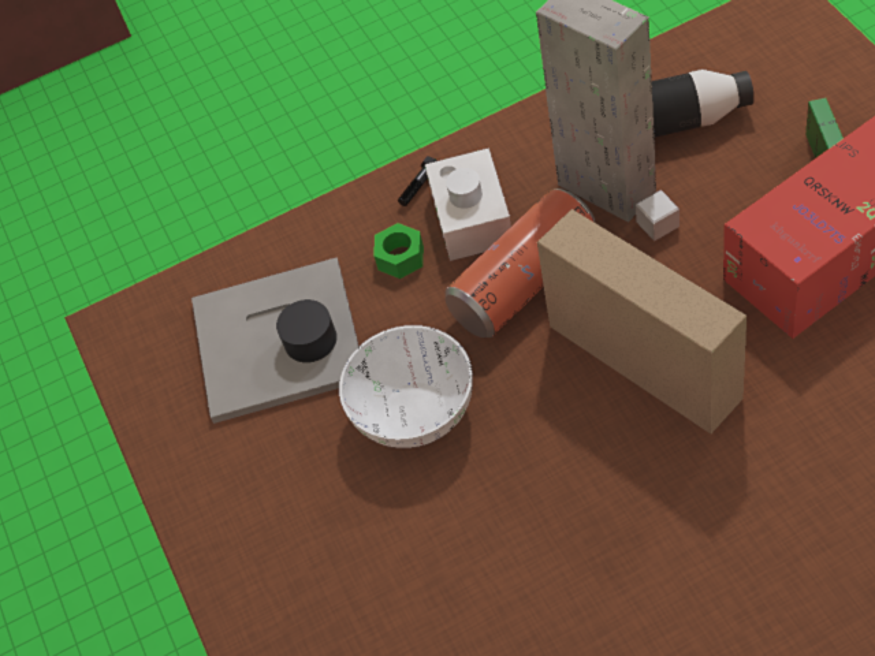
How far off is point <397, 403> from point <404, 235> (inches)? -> 6.3
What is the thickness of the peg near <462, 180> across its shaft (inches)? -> 1.1
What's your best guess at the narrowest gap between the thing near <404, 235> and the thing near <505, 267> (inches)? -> 2.1
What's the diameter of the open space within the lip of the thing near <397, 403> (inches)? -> 3.9
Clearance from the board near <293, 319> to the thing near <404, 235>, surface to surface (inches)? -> 1.2
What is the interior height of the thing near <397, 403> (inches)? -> 1.6
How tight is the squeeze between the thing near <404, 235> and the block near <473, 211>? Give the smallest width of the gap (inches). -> 0.7
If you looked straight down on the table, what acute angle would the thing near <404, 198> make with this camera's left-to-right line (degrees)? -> 57
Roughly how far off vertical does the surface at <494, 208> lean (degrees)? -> 90
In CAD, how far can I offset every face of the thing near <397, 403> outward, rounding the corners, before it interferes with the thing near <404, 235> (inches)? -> 3.3
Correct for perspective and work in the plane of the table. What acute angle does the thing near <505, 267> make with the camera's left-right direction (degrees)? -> 46
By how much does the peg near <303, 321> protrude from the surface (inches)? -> 1.0
